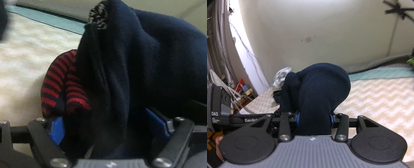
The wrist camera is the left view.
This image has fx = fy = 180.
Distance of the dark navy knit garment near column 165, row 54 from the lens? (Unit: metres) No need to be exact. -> 0.13 metres
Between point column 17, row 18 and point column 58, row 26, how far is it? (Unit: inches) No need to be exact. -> 3 inches
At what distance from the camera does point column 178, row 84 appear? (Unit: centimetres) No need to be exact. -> 14 centimetres
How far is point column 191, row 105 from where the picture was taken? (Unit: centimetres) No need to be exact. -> 14 centimetres
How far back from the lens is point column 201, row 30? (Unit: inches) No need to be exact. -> 22 inches
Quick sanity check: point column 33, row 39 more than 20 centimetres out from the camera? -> Yes
